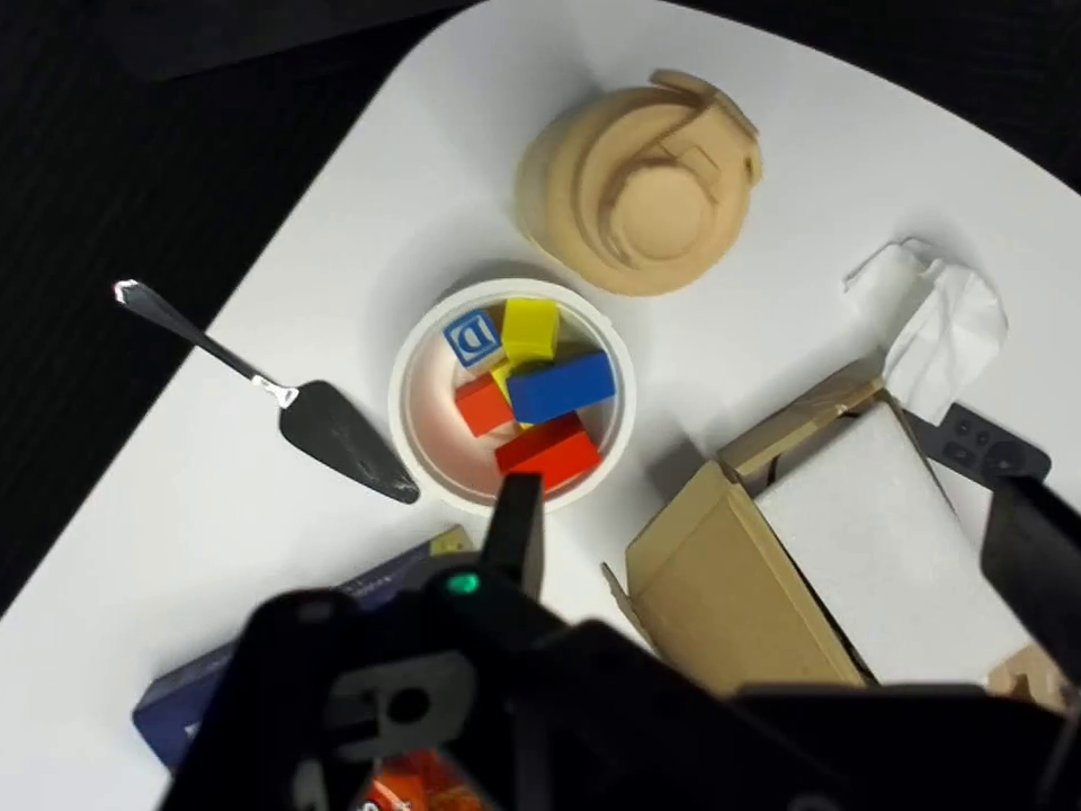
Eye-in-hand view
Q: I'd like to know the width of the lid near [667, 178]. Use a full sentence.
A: The lid near [667, 178] is roughly 7.9 cm across.
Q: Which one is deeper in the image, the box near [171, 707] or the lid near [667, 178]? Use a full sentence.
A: Checking the lid near [667, 178] against the box near [171, 707], the farther from the camera turns out to be the box.
